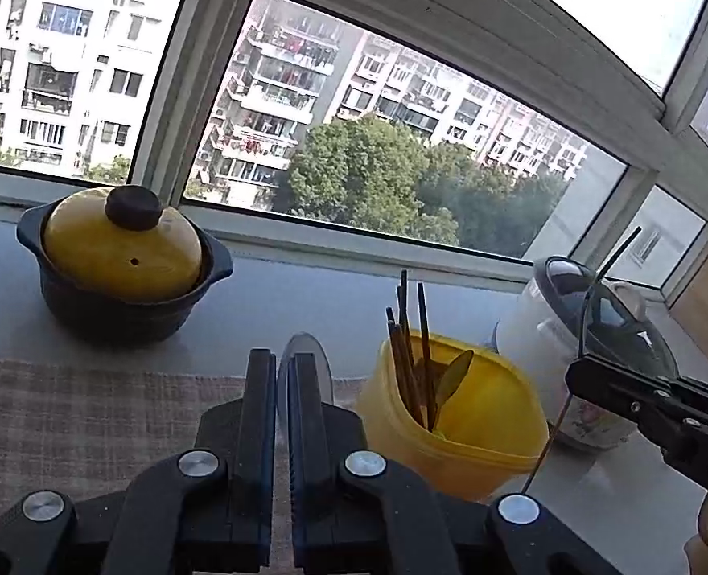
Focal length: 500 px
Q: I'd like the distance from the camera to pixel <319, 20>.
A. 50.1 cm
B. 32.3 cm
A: A
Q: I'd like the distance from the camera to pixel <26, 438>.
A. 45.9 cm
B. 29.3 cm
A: B
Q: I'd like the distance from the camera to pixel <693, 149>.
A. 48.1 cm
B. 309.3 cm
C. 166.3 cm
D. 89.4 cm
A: D
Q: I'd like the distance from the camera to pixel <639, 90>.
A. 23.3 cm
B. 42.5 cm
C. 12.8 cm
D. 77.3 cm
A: D
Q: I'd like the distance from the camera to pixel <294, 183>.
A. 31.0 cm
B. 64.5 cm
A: B
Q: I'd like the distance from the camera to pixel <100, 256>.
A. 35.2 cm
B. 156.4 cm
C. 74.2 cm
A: A
